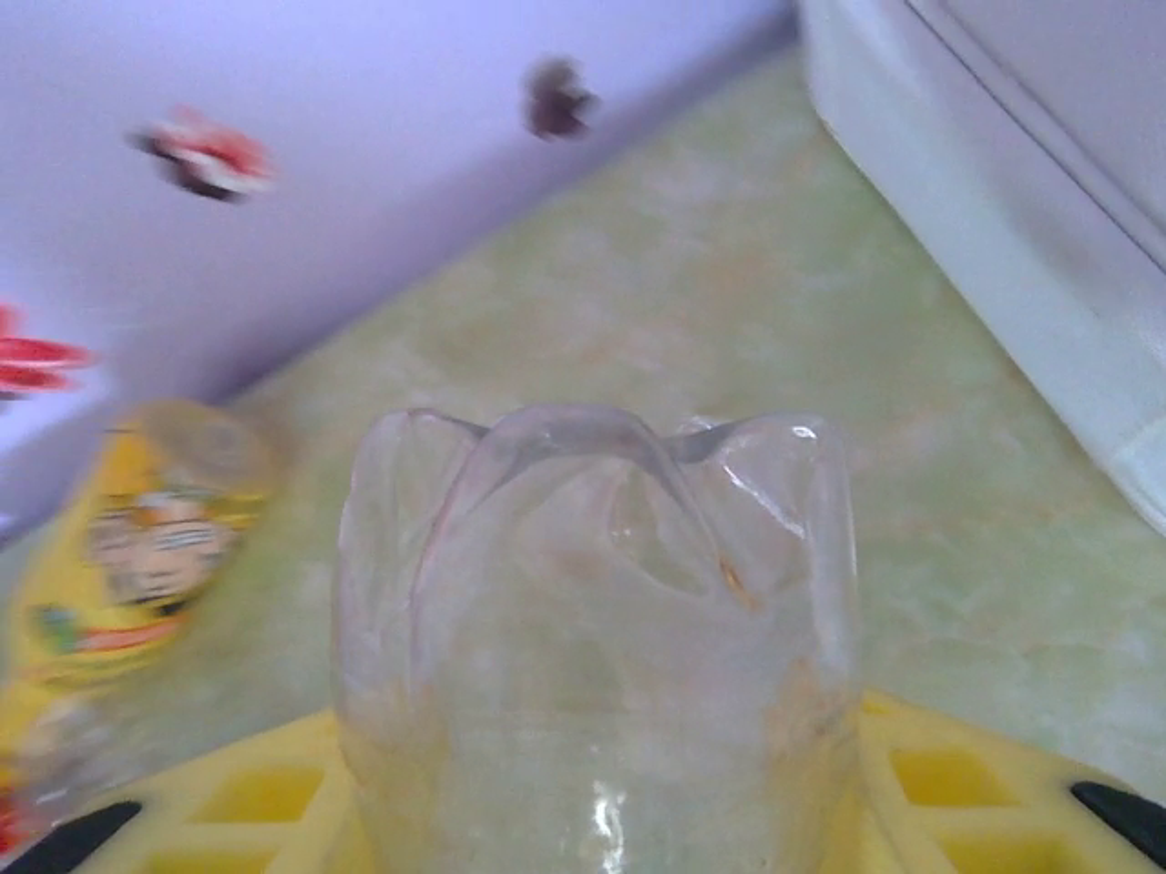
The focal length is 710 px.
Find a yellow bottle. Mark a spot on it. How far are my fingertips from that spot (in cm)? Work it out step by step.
Where the fingertips would meet: pixel (601, 716), depth: about 9.3 cm
Yellow bottle: pixel (179, 481), depth: about 27.6 cm
Ahead = object depth - fingertip depth = 27.6 - 9.3 = 18.3 cm
Right of the fingertips: about -16.2 cm
Down from the fingertips: about -1.9 cm
Straight-line distance = sqrt(ahead^2 + right^2 + down^2) = sqrt(18.3^2 + (-16.2)^2 + (-1.9)^2) = 24.5 cm
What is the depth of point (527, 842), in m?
0.061
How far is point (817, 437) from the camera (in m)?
0.247
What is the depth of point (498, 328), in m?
0.320
